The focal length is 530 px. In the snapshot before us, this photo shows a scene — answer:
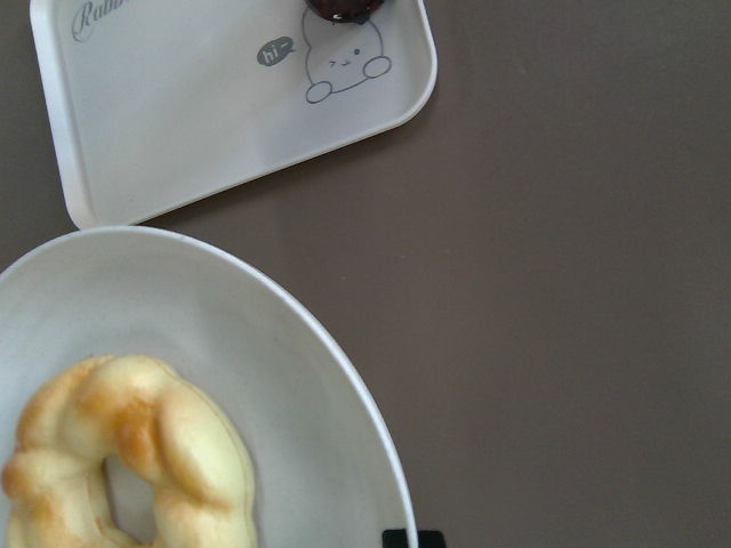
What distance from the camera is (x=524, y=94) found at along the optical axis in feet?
0.94

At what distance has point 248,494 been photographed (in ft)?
0.59

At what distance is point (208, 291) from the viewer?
17.8 cm

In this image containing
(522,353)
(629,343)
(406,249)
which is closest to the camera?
(629,343)

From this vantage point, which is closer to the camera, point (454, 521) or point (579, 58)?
point (579, 58)

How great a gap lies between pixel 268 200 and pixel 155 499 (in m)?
0.22

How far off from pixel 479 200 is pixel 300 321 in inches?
6.30

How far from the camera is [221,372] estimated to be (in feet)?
0.60

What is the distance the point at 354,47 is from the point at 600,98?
0.14 meters

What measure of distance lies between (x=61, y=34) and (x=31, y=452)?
367mm

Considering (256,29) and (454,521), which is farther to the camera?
(256,29)

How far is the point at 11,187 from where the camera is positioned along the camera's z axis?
448 millimetres

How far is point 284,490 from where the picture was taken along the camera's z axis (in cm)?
17.9

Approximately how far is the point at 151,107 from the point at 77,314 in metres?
0.24

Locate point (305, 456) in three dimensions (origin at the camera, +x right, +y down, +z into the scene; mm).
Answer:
(-20, 62, 176)

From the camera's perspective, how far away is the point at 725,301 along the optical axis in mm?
253

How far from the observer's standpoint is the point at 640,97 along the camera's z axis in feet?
0.87

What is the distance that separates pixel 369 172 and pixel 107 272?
0.18 meters

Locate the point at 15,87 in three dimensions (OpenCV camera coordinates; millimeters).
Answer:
(-297, -157, 444)

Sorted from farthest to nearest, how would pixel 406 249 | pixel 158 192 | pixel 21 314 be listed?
pixel 158 192
pixel 406 249
pixel 21 314

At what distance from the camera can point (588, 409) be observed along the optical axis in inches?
10.93

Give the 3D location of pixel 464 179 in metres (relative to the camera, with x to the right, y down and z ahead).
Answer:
(0.056, -0.052, 0.299)
